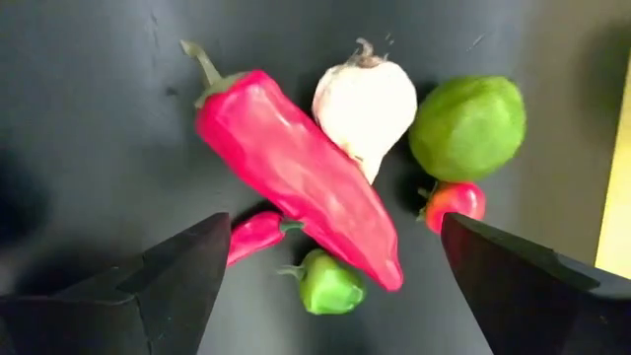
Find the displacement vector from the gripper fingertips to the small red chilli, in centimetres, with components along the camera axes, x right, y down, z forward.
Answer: (-3.8, 1.0, 4.1)
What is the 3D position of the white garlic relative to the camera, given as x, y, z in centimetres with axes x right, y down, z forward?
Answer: (2.1, -2.8, 12.5)
